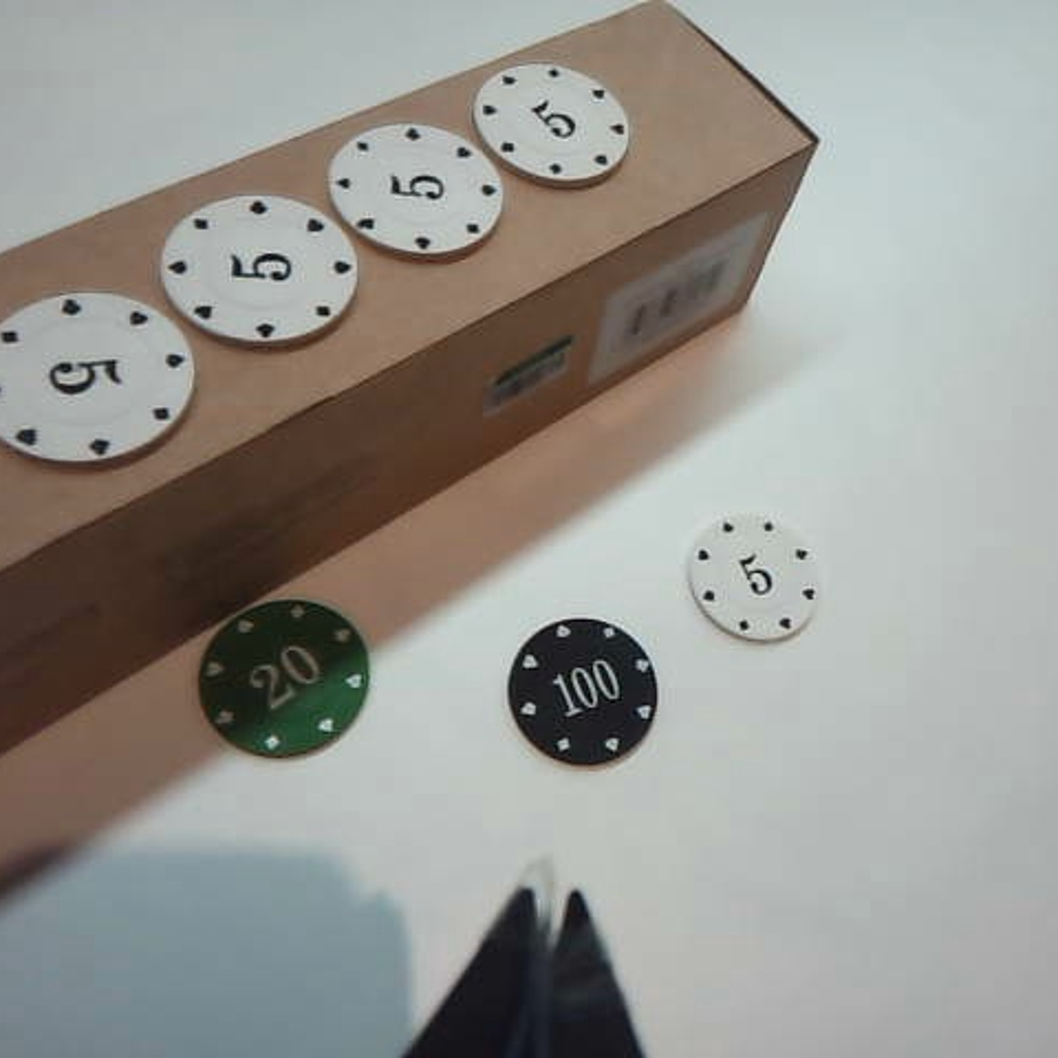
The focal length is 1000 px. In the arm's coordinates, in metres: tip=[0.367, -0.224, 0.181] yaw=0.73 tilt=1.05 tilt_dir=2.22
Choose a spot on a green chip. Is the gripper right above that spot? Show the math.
Green chip: pixel (287, 675)
Spot straight below the gripper: (490, 1041)
Gap right in the picture ~ -0.057 m
Gap up in the picture ~ 0.075 m
Picture right, in the arm's axes = (cos(yaw), sin(yaw)) = (cos(0.73), sin(0.73)) = (0.745, 0.667)
Picture up, in the arm's axes = (-sin(yaw), cos(yaw)) = (-0.667, 0.745)
Move = gap right * picture right + gap up * picture up = -0.057 * (0.745, 0.667) + 0.075 * (-0.667, 0.745) = (-0.092, 0.018) m
Target = tip + move = (0.367, -0.224) + (-0.092, 0.018) = (0.275, -0.206) m
Length of the move = sqrt((-0.092)**2 + 0.018**2) = 0.094 m
Lined up (within 0.02 m)? 0.094 >= 0.02, so no
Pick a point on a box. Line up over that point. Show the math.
Box: pixel (338, 419)
Spot straight below the gripper: (490, 1041)
Gap right in the picture ~ -0.046 m
Gap up in the picture ~ 0.111 m
Picture right, in the arm's axes = (cos(yaw), sin(yaw)) = (cos(0.73), sin(0.73)) = (0.745, 0.667)
Picture up, in the arm's axes = (-sin(yaw), cos(yaw)) = (-0.667, 0.745)
Move = gap right * picture right + gap up * picture up = -0.046 * (0.745, 0.667) + 0.111 * (-0.667, 0.745) = (-0.108, 0.052) m
Target = tip + move = (0.367, -0.224) + (-0.108, 0.052) = (0.259, -0.172) m
Length of the move = sqrt((-0.108)**2 + 0.052**2) = 0.120 m
Lined up to begin with (within 0.02 m)? 0.120 >= 0.02, so no
